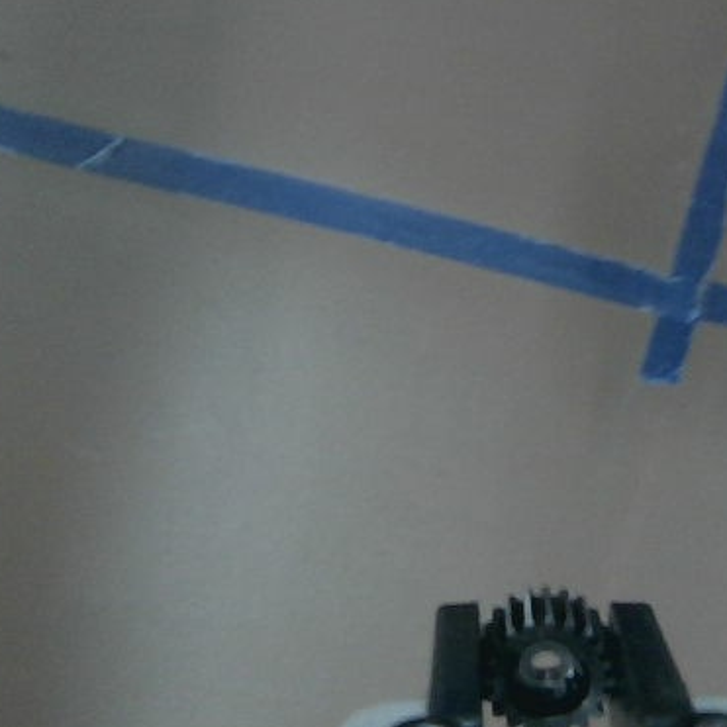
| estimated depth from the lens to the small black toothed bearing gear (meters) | 0.15 |
